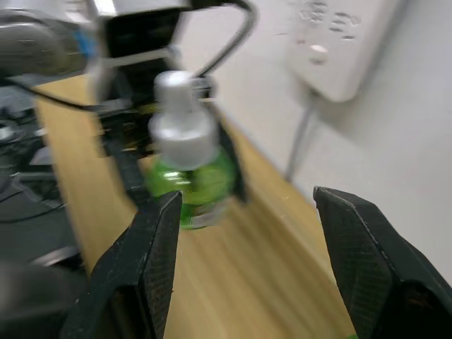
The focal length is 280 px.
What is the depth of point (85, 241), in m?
0.345
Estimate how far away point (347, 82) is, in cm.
25.2
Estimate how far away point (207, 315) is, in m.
0.291
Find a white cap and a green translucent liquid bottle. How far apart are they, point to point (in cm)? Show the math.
White cap: pixel (184, 131), depth ≈ 12.4 cm
Green translucent liquid bottle: pixel (192, 165), depth ≈ 13.5 cm
Offset in the image plane ≈ 1.6 cm
Depth offset = 13.5 − 12.4 = 1.1 cm
Distance = √(offset in the image plane² + depth offset²) = √(1.6² + 1.1²) = 1.9 cm
